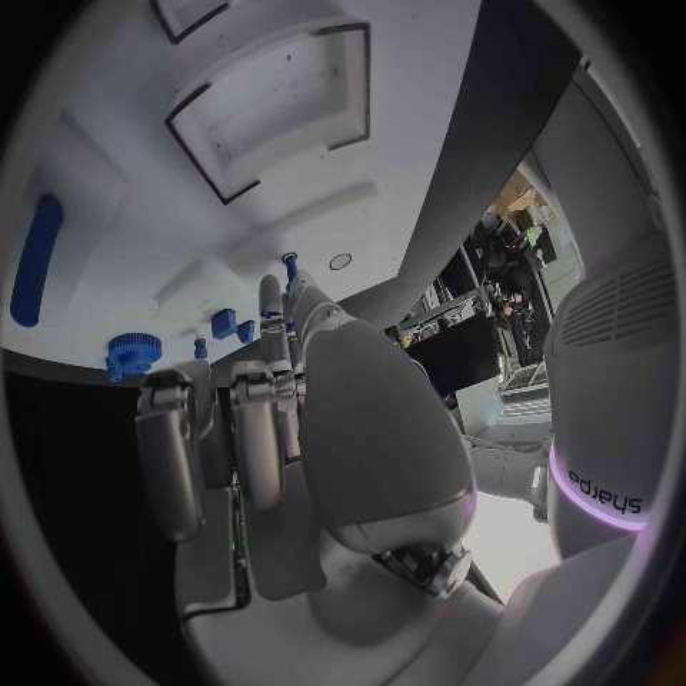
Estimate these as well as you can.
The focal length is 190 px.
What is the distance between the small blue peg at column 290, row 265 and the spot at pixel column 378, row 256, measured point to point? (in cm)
10.5 centimetres

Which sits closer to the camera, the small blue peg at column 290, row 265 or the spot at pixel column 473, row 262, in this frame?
the small blue peg at column 290, row 265

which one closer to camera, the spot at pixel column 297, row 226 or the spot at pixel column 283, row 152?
the spot at pixel column 283, row 152

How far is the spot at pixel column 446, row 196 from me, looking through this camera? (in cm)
14.7 centimetres

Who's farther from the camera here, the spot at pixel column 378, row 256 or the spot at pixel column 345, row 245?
the spot at pixel column 378, row 256

